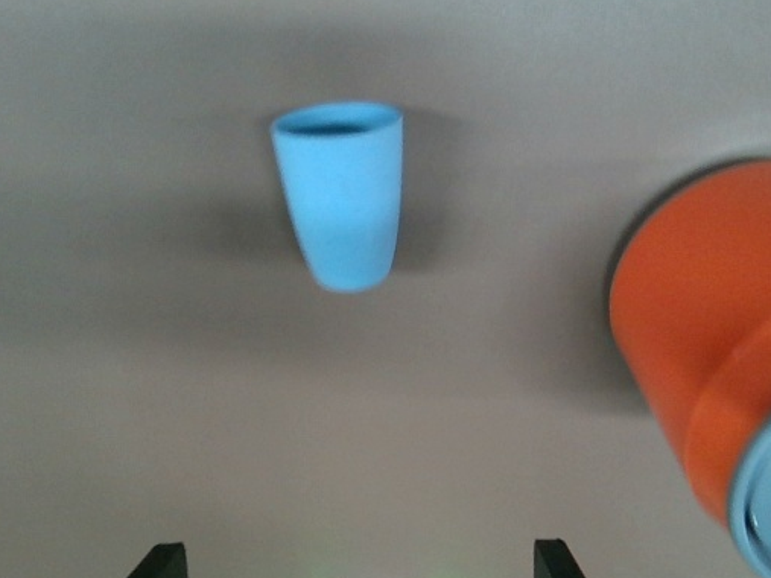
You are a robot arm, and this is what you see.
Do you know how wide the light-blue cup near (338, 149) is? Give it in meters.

It's about 0.069 meters across.

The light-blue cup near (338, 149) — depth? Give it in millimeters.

It's 326 millimeters away.

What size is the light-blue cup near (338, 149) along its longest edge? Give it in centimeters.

About 11.9 centimeters.

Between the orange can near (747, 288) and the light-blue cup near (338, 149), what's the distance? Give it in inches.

8.7 inches or so.

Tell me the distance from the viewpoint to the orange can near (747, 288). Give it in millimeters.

The camera is 281 millimeters from the orange can near (747, 288).

